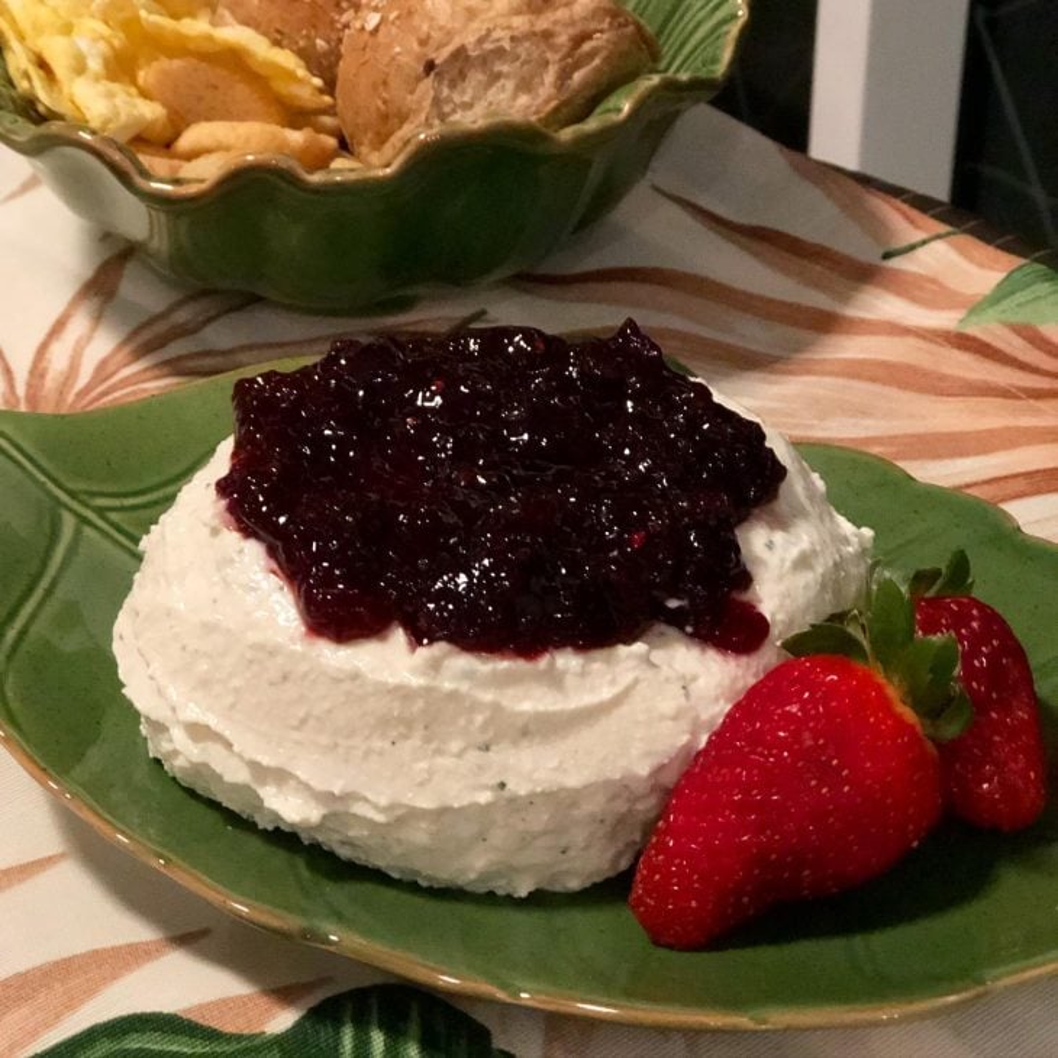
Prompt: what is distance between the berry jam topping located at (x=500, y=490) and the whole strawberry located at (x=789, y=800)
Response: 3.0 in.

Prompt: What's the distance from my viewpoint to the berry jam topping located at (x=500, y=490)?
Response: 14.8 in.

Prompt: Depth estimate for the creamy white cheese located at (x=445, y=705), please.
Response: 14.1 in.

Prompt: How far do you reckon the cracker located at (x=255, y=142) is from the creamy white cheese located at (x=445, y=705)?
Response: 8.3 in.

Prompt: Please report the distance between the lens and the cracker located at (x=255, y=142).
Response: 20.4 in.

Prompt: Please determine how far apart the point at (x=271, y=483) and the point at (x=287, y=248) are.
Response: 5.6 in.

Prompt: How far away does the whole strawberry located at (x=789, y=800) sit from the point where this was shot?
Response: 13.5 in.

